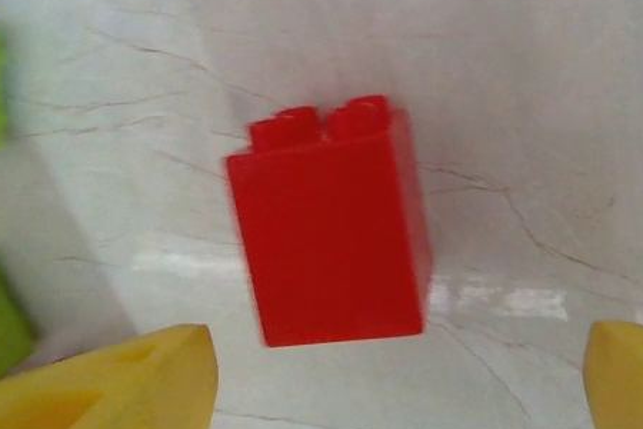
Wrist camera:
- Lateral shift needed to align the end effector with the red lego @ <332, 220>?
- About 0.012 m left, I think.
- What is the forward (approach-axis) distance from the jaw tips to the red lego @ <332, 220>?
- Looks like 0.019 m.
- in gripper frame, up/down to the red lego @ <332, 220>?
- About 0.013 m up.
